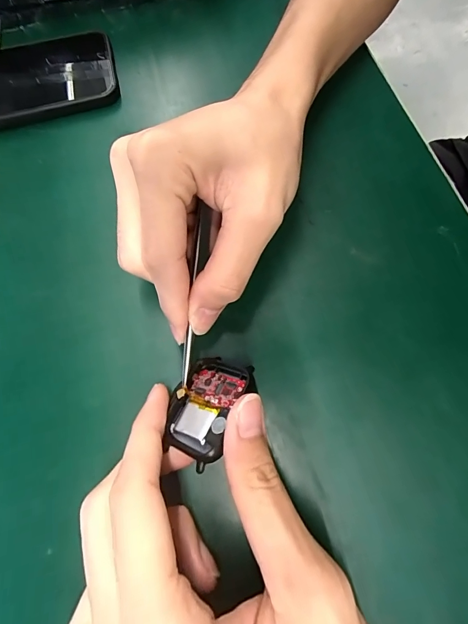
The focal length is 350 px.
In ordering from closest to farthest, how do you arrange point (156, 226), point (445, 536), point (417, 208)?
point (156, 226)
point (445, 536)
point (417, 208)

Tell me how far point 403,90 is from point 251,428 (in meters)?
1.295

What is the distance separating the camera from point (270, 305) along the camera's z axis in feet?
0.694

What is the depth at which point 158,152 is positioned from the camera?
0.135 metres

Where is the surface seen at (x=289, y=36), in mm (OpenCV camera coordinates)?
(33, -164, 178)

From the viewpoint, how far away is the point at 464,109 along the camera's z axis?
102.5cm

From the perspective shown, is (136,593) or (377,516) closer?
(136,593)

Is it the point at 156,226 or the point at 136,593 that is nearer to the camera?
the point at 136,593

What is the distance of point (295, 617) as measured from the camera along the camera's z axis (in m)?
0.137

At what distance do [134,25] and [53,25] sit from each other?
0.247 feet

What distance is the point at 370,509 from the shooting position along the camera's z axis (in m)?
0.189

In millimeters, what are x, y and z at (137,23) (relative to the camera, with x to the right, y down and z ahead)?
(-87, -257, 260)

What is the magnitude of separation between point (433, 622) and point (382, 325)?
0.389 feet

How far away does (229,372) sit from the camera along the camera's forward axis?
7.50 inches

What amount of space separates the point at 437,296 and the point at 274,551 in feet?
0.483

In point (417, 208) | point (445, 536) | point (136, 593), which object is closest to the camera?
point (136, 593)

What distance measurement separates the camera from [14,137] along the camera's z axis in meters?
0.234

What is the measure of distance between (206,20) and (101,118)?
0.492 feet

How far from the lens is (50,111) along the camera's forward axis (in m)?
0.229

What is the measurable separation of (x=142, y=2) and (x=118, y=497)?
1.183 ft

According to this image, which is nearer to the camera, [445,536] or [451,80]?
[445,536]

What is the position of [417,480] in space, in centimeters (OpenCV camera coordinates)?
(8.3, 7.2, 19.0)

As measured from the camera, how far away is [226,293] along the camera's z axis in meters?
0.166
